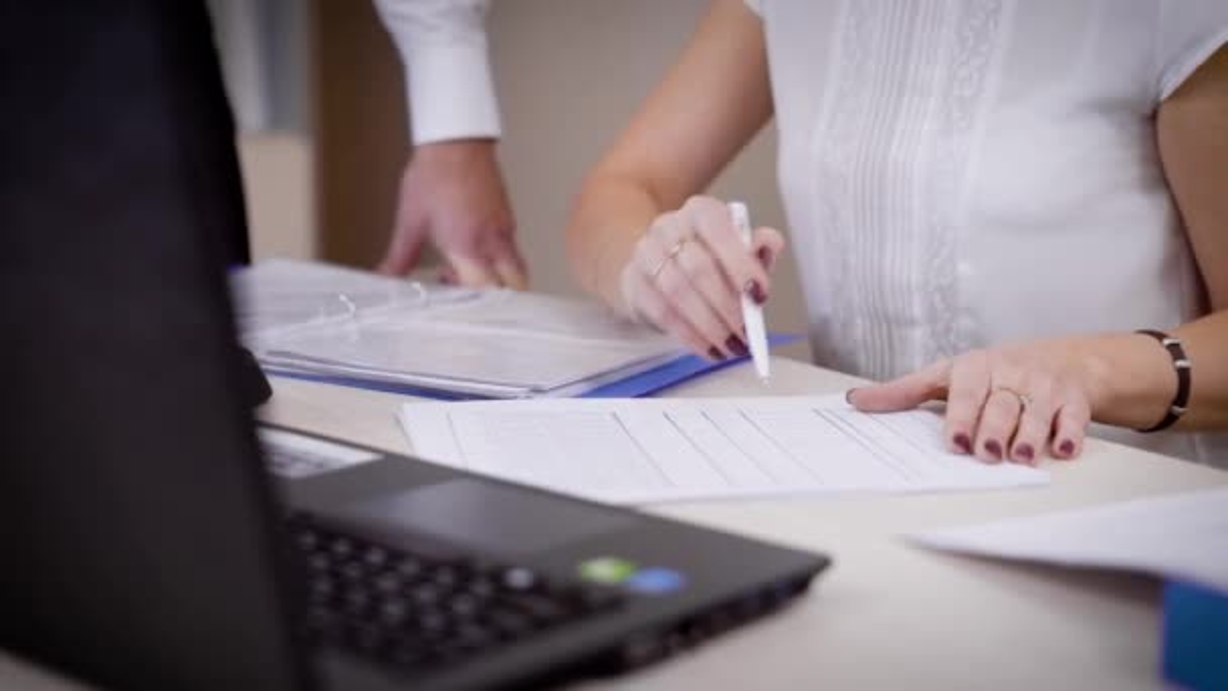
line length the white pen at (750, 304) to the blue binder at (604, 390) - 3.6 inches.
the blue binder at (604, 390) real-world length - 11.2 inches.
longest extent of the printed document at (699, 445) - 11.5 inches.
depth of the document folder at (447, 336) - 48.5 inches.
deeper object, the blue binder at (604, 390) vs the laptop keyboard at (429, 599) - The blue binder.
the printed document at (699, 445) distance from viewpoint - 38.6 inches.
